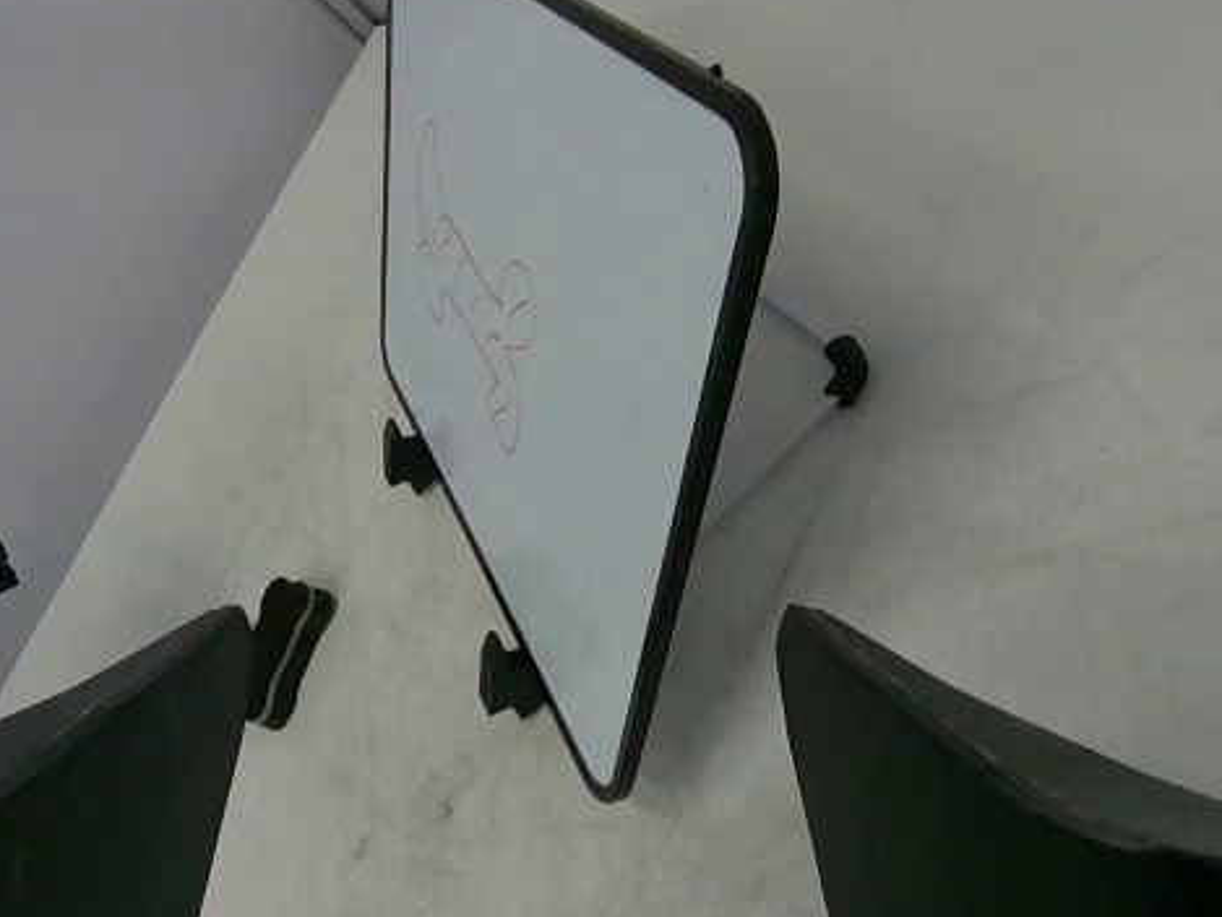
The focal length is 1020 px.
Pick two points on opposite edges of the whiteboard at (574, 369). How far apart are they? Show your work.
Actual size ≈ 21.2 cm
Edge pixels: (564, 732), (585, 5)
Size in the image = √((585 - 564)² + (732 - 5)²) = 727 px
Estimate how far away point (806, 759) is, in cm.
14.0
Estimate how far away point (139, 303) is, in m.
0.812
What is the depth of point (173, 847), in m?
0.116
